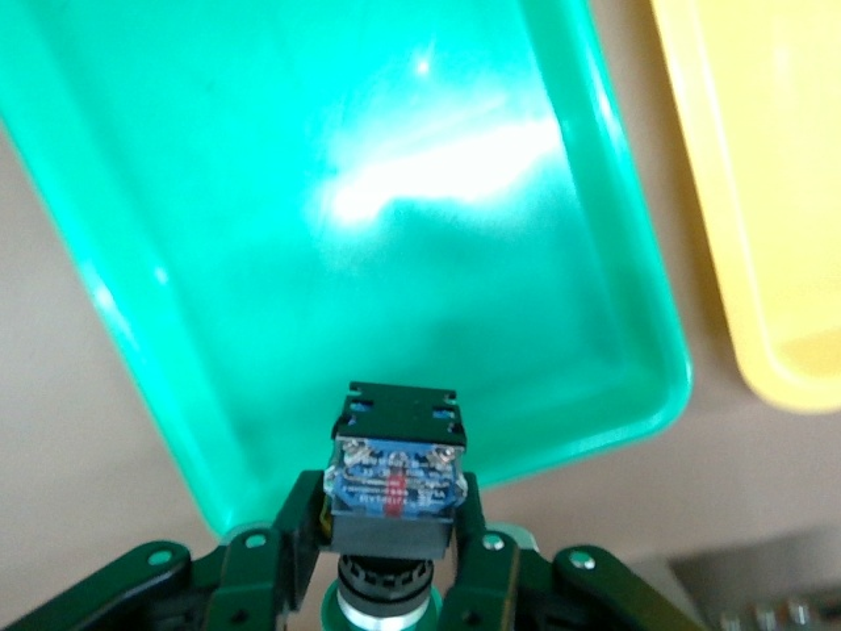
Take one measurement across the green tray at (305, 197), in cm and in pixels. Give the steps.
True size ≈ 25.5 cm
Edges: (80, 272), (634, 172)
Apparent size = √((634 - 80)² + (272 - 172)²) = 563 px
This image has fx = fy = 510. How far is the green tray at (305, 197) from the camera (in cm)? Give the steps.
Distance = focal length × true size / apparent size = 510 × 25.5 / 563 = 23.1 cm
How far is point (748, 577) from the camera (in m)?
0.271
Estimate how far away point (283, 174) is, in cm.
24.8
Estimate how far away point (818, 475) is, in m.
0.264
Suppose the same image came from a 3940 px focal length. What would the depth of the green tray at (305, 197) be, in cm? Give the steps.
Distance = focal length × true size / apparent size = 3940 × 25.5 / 563 = 178.5 cm
